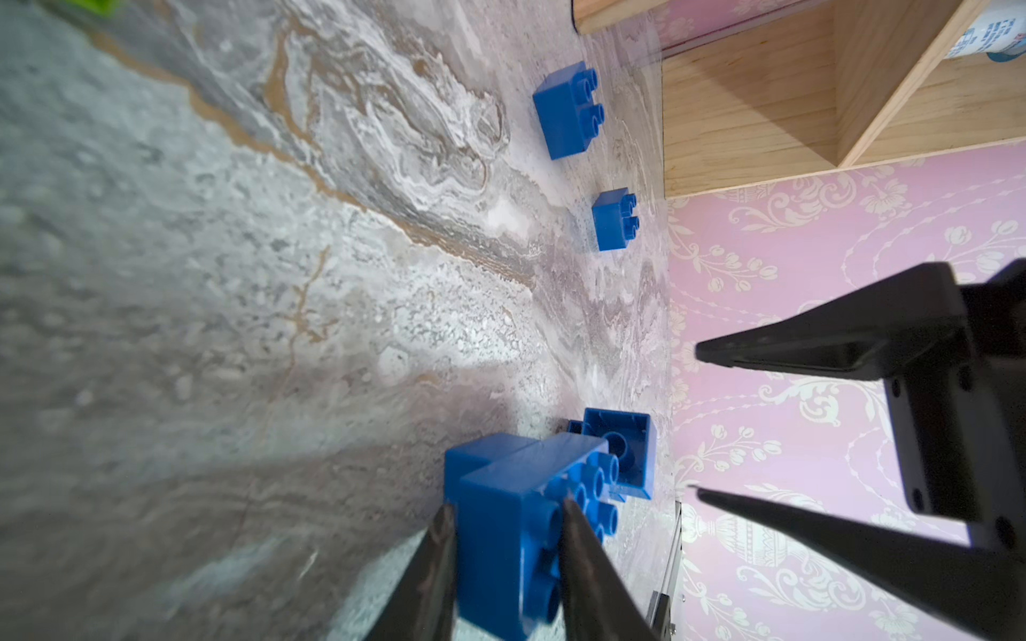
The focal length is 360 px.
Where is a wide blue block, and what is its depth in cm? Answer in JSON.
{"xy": [618, 223], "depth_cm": 24.9}
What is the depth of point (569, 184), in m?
0.216
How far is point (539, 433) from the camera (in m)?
0.175
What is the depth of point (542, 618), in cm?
8.2
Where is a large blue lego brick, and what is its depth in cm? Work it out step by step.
Position in the image: (572, 116)
Edge pixels: (539, 119), (595, 103)
Apparent span = sqrt((595 - 539)^2 + (119 - 103)^2) = 58 px
Physical span ≈ 3.1 cm
Depth = focal length * physical span / apparent span = 360 * 3.1 / 58 = 19.2 cm
